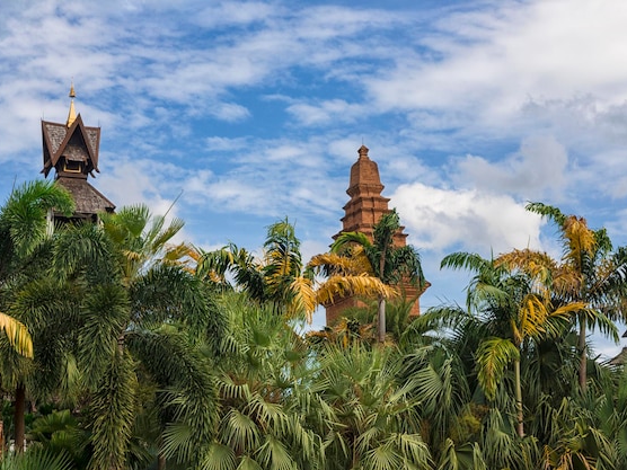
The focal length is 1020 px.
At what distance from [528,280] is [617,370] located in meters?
3.03

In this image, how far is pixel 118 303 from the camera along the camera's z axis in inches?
671

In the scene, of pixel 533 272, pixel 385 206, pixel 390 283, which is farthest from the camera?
pixel 385 206

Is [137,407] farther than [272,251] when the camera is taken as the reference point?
No

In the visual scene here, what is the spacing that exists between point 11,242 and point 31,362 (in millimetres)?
2133

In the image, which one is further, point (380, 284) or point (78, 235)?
point (380, 284)

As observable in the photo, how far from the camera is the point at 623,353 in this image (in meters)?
28.6

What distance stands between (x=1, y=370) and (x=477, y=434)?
9.46 meters

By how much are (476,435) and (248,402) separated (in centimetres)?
486

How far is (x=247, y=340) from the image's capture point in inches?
783

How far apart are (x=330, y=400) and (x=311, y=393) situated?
2.39ft

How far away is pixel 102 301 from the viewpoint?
55.6 ft

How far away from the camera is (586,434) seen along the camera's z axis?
64.9ft

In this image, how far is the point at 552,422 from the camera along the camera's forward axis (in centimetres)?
2085

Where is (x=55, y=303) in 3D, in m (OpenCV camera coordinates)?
(-4.39, 1.17, 17.39)

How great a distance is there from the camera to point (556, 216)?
76.7ft

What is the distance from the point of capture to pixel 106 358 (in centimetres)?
1678

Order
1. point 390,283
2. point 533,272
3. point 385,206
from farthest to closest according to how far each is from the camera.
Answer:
point 385,206, point 390,283, point 533,272

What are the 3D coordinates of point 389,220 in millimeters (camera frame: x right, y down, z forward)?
(1896, -365, 25398)

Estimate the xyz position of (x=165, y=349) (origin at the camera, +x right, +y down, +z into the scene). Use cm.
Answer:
(-264, 205, 1820)

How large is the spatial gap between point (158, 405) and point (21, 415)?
2.80m

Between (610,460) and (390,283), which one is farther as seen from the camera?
(390,283)

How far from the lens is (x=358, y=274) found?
2578cm
